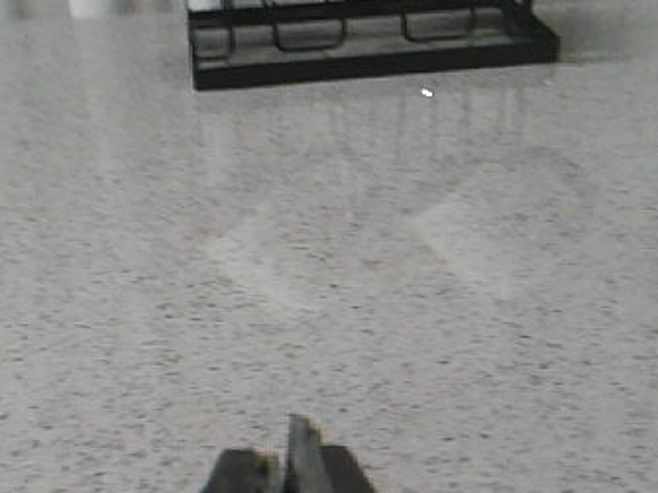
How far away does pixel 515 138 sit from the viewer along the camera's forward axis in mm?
506

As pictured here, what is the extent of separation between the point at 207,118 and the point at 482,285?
22.9 centimetres

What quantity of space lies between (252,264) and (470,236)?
9.4 cm

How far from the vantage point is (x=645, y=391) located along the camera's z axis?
315 millimetres

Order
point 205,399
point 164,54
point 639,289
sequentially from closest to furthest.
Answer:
point 205,399
point 639,289
point 164,54

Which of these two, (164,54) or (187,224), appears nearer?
(187,224)

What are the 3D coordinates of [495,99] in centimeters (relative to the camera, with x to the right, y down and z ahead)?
(9.4, -8.3, 55.6)

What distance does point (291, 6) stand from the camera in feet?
2.277

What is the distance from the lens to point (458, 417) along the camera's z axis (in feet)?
1.002

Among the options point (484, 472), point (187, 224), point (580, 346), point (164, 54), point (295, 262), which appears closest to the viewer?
point (484, 472)

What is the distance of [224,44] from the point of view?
2.152 feet

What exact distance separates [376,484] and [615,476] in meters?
0.069

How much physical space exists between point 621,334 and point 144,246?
0.645 feet

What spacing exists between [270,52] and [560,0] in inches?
9.33

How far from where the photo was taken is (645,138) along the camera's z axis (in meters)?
0.498

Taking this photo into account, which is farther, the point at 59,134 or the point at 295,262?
the point at 59,134

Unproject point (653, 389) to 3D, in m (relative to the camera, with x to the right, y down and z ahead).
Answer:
(0.104, 0.046, 0.316)

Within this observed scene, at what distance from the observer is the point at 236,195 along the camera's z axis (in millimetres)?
454

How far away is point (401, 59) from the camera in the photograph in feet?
1.954

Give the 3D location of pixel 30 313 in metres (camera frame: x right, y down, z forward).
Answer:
(-0.115, 0.026, 0.366)

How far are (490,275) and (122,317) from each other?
14.4 centimetres

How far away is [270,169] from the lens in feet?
1.575

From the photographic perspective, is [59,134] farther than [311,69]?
No
